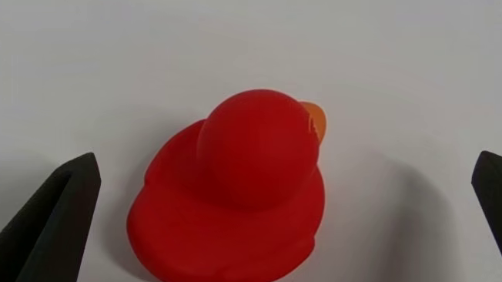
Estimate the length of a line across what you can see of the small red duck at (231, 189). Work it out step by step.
Real size ≈ 4.5 cm
Edge pixels: (143, 189), (324, 190)
Size in pixels = √((324 - 143)² + (190 - 189)²) = 181 px
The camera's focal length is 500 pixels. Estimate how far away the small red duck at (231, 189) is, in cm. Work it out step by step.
Depth = focal length × real size / size in pixels = 500 × 4.5 / 181 = 12.4 cm
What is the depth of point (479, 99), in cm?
15.2
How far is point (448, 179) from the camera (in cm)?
14.2
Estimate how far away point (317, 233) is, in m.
0.14
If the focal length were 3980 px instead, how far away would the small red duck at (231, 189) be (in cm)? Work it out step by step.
Depth = focal length × real size / size in pixels = 3980 × 4.5 / 181 = 99.0 cm
